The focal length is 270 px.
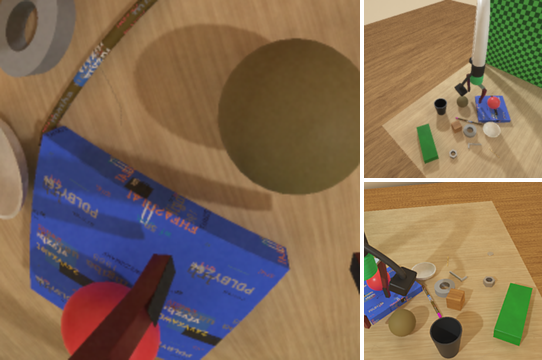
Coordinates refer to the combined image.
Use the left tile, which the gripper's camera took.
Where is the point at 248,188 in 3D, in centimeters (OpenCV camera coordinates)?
(4.1, 0.5, 15.8)

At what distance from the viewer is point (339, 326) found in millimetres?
194

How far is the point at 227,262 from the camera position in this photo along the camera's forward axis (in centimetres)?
15.6

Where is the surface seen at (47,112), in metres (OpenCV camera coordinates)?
(-0.095, -0.043, 0.174)

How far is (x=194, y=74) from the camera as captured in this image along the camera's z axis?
0.140m

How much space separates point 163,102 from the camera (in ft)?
0.494

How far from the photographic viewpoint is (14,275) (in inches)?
10.69

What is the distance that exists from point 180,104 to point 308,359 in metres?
0.277

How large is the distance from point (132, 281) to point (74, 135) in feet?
0.339

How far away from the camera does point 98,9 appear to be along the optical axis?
0.138m

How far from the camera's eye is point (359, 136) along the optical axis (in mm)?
75

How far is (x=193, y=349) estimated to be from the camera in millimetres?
206

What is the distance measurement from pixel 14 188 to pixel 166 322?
0.528ft

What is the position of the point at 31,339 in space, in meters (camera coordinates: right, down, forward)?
(-0.257, 0.246, 0.349)

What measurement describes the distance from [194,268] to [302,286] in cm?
8.8

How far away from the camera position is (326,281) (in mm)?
175
